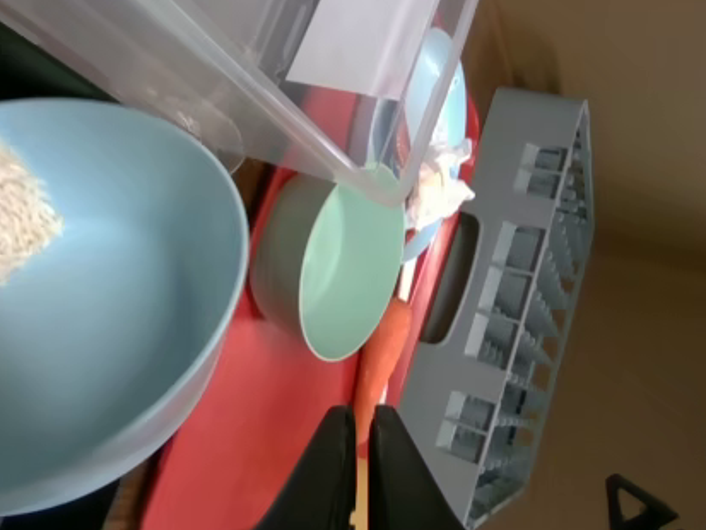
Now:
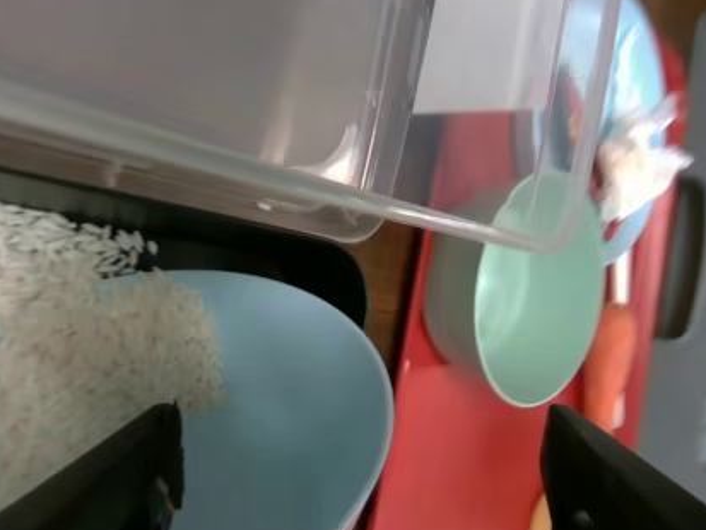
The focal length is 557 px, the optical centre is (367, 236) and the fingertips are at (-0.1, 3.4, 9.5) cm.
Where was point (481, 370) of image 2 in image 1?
[299, 317]
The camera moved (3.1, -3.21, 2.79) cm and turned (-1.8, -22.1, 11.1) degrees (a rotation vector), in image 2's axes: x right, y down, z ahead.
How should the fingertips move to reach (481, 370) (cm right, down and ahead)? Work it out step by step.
Match in image 1: (299, 317)
Lens distortion: small
Without the rotation = (299, 317) rotated by (1.8, 22.1, -11.1) degrees = (532, 292)
Parallax in y = 292 − 370 = -78 px
Pixels from centre = 292 − 236 = 56 px
Depth = (focal length × move down − pixels from centre × move ahead) / parallax = (557 × (-3.21) − 56 × 2.79) / (-78) = (-1787.97 − 156.24) / (-78) = -1944.21 / (-78) = 24.9 cm
Right of the camera = (x − centre x) × depth / focal length = (481 − 367) × 24.9 / 557 = 5.1 cm
Down from the camera = (y − centre y) × depth / focal length = (370 − 236) × 24.9 / 557 = 6.0 cm
From the fingertips = (right, down, depth) − fingertips = (5.1, 6.0, 24.9) − (-0.1, 3.4, 9.5) = (5.2, 2.6, 15.4) cm
Is that point where the fingertips would close? no
